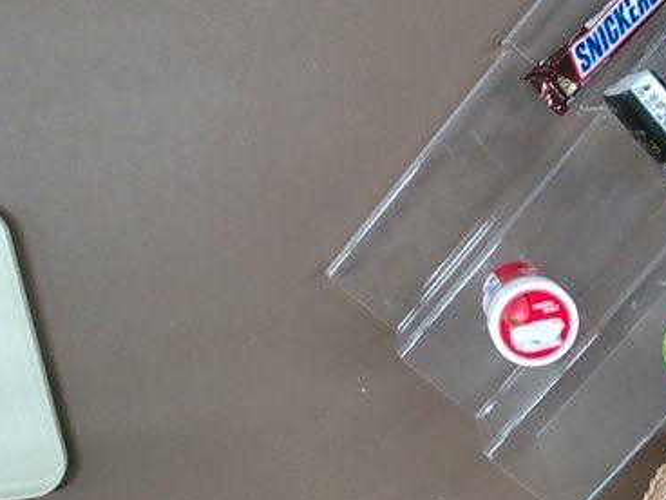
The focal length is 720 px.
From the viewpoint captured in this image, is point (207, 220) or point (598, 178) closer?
point (598, 178)

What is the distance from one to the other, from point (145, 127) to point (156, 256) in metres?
0.106

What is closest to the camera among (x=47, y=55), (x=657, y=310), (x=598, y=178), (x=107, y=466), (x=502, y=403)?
(x=657, y=310)

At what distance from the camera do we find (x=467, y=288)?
0.585 meters

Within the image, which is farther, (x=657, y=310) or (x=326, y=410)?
(x=326, y=410)

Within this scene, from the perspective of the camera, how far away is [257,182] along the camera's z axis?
612mm

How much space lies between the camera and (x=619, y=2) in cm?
47.3

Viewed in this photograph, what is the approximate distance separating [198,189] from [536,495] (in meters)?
0.384

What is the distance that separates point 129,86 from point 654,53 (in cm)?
42.0

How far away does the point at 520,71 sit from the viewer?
56.8cm

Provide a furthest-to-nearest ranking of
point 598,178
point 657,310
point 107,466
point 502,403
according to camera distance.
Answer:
1. point 107,466
2. point 598,178
3. point 502,403
4. point 657,310

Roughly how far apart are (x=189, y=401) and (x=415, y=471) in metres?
0.208

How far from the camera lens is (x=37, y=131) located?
2.059ft

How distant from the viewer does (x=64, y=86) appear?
61.9 cm

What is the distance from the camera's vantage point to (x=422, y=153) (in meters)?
0.591

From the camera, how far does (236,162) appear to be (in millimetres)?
611

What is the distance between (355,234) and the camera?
0.608 metres

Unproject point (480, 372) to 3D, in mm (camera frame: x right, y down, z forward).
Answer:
(123, 103, 592)

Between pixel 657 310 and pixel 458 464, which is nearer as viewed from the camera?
pixel 657 310

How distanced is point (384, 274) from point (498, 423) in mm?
161

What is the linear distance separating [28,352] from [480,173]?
16.19 inches

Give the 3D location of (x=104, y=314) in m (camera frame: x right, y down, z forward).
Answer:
(-0.191, 0.055, 0.645)

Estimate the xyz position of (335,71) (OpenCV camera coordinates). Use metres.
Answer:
(0.003, -0.144, 0.590)
